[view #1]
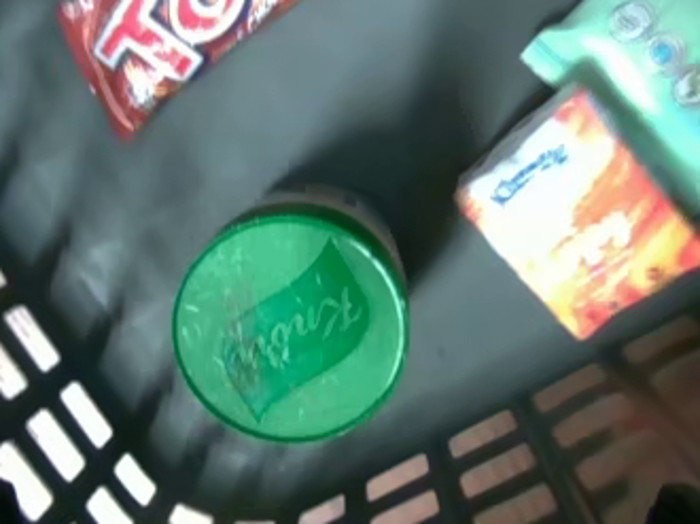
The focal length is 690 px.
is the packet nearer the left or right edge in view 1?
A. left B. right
B. right

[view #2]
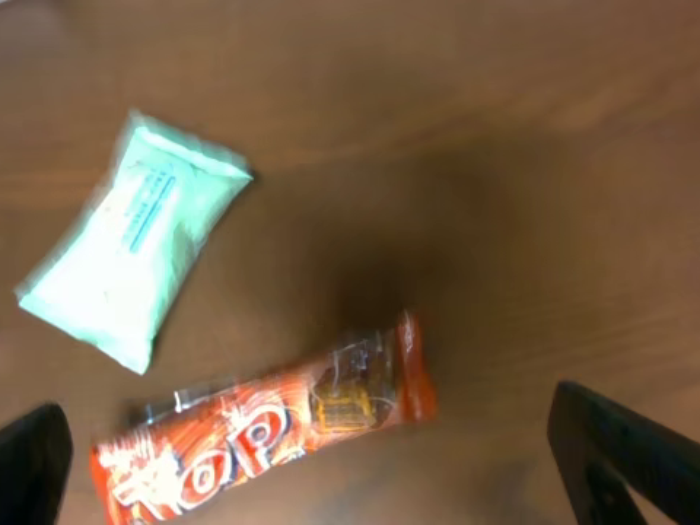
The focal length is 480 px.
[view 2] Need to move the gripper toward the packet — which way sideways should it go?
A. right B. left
B. left

